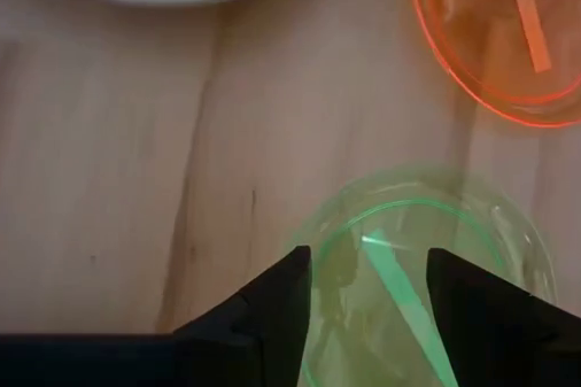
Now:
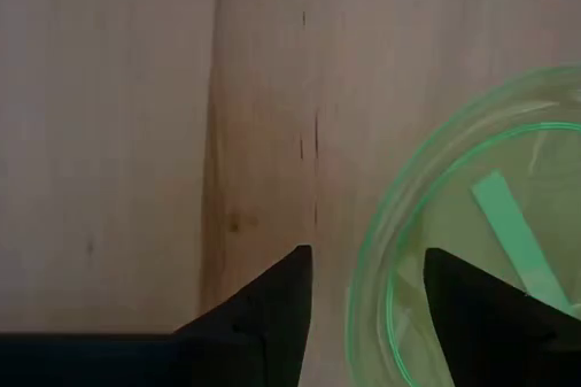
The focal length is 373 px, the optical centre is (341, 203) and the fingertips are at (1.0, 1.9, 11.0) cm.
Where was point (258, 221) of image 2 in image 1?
[210, 246]
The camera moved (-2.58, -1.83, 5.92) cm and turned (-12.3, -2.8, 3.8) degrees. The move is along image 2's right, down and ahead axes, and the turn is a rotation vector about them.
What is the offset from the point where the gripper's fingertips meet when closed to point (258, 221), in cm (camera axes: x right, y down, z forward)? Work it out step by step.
Same point in image 1: (210, 246)
Lens distortion: small
With the camera's turn undone = (210, 246) rotated by (12.3, 2.8, -3.8) degrees = (231, 173)
Parallax in y = 173 - 221 = -48 px
Pixels from centre = 173 - 203 = -30 px
Depth = (focal length * move down - pixels from centre * move ahead) / parallax = (373 * (-1.83) - (-30) * 5.92) / (-48) = (-682.59 - (-177.6)) / (-48) = -504.99 / (-48) = 10.5 cm
Right of the camera = (x - centre x) * depth / focal length = (258 - 341) * 10.5 / 373 = -2.3 cm
Down from the camera = (y - centre y) * depth / focal length = (221 - 203) * 10.5 / 373 = 0.5 cm
From the fingertips = (right, down, depth) - fingertips = (-2.3, 0.5, 10.5) - (1.0, 1.9, 11.0) = (-3.3, -1.4, -0.5) cm
Between the fingers? maybe
